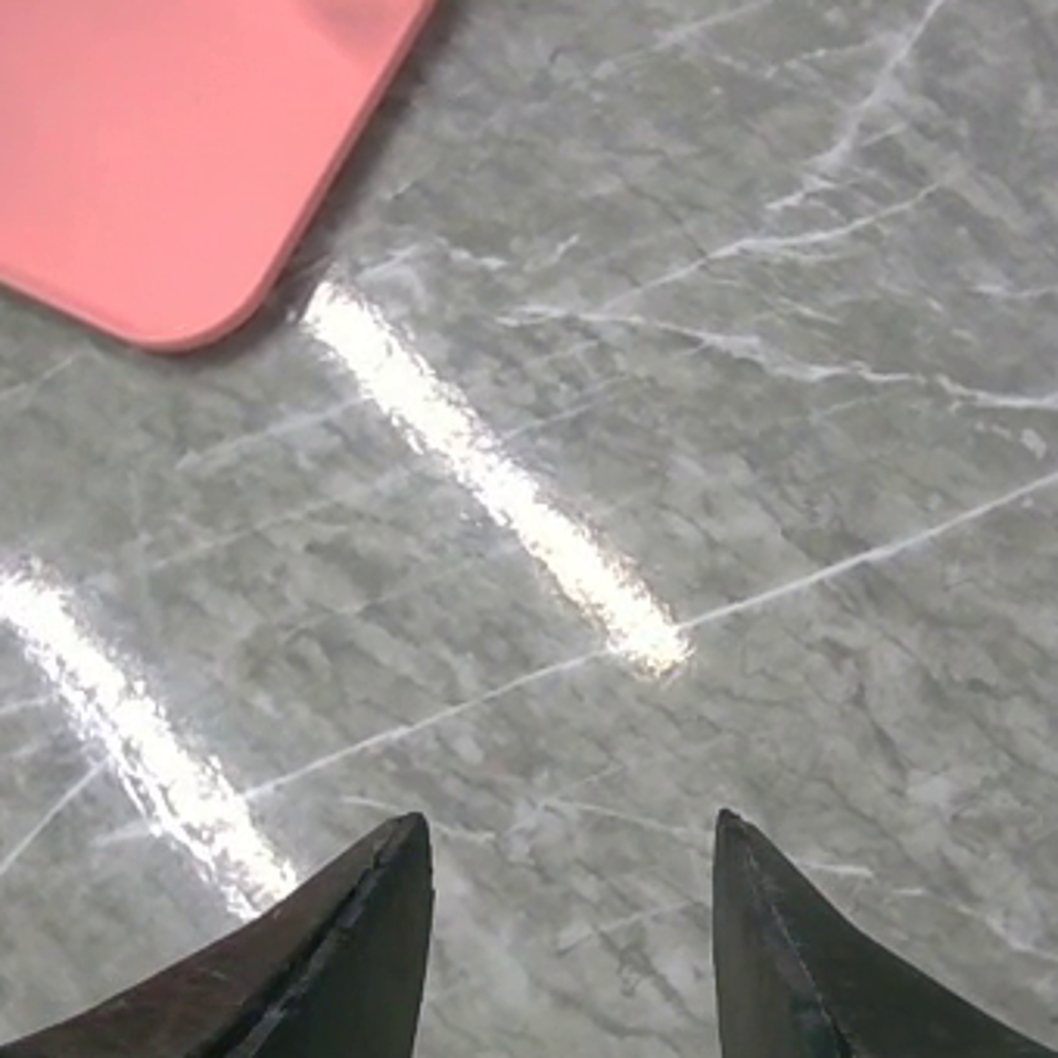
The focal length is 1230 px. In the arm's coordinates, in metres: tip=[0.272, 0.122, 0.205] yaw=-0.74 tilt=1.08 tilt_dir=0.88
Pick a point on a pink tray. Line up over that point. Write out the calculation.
Pink tray: pixel (119, 135)
Spot straight below the gripper: (669, 907)
Offset right in the picture ≈ -0.179 m
Offset up in the picture ≈ 0.252 m
Picture right, in the arm's axes = (cos(yaw), sin(yaw)) = (cos(-0.74), sin(-0.74)) = (0.738, -0.674)
Picture up, in the arm's axes = (-sin(yaw), cos(yaw)) = (0.674, 0.738)
Move = offset right * picture right + offset up * picture up = -0.179 * (0.738, -0.674) + 0.252 * (0.674, 0.738) = (0.038, 0.307) m
Goal = tip + move = (0.272, 0.122) + (0.038, 0.307) = (0.310, 0.429) m
Distance to move = sqrt(0.038^2 + 0.307^2) = 0.309 m
Lined up already (within 0.02 m)? 0.309 >= 0.02, so no
